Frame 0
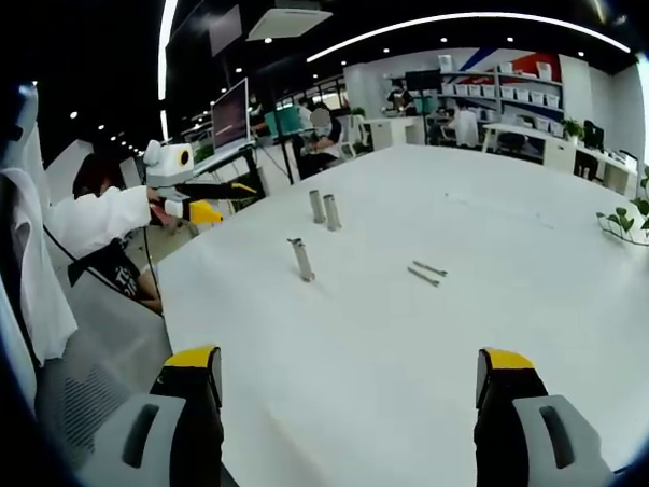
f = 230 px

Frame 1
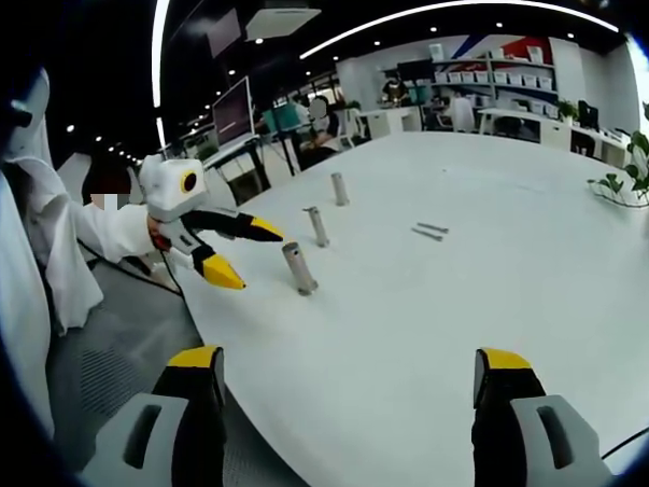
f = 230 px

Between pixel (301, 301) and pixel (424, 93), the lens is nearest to pixel (301, 301).
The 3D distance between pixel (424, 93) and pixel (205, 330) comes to 445.0 cm.
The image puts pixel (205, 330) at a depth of 26.4 cm.
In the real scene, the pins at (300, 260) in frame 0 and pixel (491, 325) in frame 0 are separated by 24.4 cm, point to point.
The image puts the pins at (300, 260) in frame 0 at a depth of 29.8 cm.
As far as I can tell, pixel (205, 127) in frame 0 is 444.1 cm from the camera.
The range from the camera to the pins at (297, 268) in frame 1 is 25.2 cm.
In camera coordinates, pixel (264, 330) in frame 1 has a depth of 24.1 cm.
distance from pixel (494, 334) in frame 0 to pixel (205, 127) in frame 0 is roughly 600.1 cm
